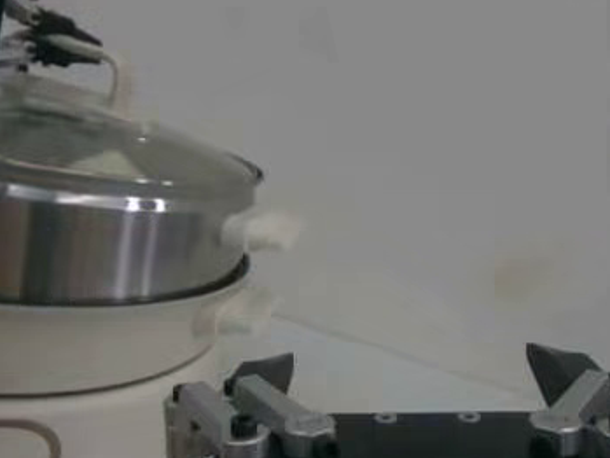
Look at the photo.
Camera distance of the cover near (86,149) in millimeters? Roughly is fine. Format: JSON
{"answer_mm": 362}
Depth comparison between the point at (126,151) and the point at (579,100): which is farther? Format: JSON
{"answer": "point at (579,100)"}
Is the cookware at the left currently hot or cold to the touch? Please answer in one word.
Unknown
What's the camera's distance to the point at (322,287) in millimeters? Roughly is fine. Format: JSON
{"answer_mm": 752}
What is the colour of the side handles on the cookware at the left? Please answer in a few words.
White or off-white
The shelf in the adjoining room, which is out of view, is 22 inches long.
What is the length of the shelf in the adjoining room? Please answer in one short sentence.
The shelf in the adjoining room is 22 inches long.
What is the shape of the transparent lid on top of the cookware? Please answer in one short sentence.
The lid is round and slightly domed.
